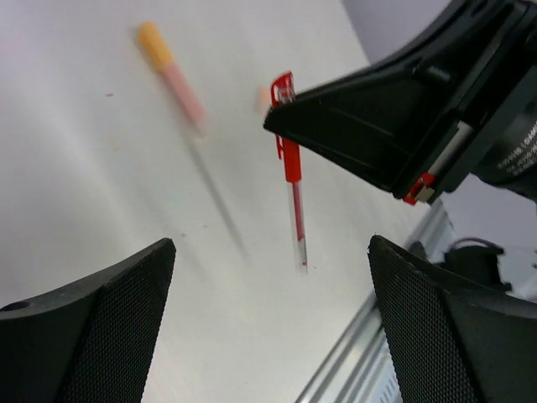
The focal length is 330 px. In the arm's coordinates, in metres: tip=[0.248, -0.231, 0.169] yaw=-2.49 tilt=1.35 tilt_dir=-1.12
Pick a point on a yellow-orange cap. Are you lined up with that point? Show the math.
Yellow-orange cap: at (152, 41)
Going straight down, the gripper lands at: (138, 286)
Error right in the picture ≈ -0.032 m, ignoring height (the point only appears right of the landing spot because of the viewpoint)
Error up in the picture ≈ 0.219 m
Picture right, in the arm's axes = (cos(yaw), sin(yaw)) = (cos(-2.49), sin(-2.49)) = (-0.795, -0.606)
Picture up, in the arm's axes = (-sin(yaw), cos(yaw)) = (0.606, -0.795)
Move = error right × picture right + error up × picture up = -0.032 × (-0.795, -0.606) + 0.219 × (0.606, -0.795) = (0.158, -0.155) m
Target = tip + move = (0.248, -0.231) + (0.158, -0.155) = (0.406, -0.386) m
Length of the move = √(0.158² + (-0.155)²) = 0.221 m
Lined up (within 0.02 m)? 0.221 ≥ 0.02, so no
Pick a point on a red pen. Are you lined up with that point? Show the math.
Red pen: at (282, 88)
Going straight down, the gripper lands at: (138, 286)
Error right in the picture ≈ 0.003 m
Error up in the picture ≈ 0.087 m
Picture right, in the arm's axes = (cos(yaw), sin(yaw)) = (cos(-2.49), sin(-2.49)) = (-0.795, -0.606)
Picture up, in the arm's axes = (-sin(yaw), cos(yaw)) = (0.606, -0.795)
Move = error right × picture right + error up × picture up = 0.003 × (-0.795, -0.606) + 0.087 × (0.606, -0.795) = (0.050, -0.071) m
Target = tip + move = (0.248, -0.231) + (0.050, -0.071) = (0.298, -0.302) m
Length of the move = √(0.050² + (-0.071)²) = 0.087 m
Lined up (within 0.02 m)? 0.087 ≥ 0.02, so no
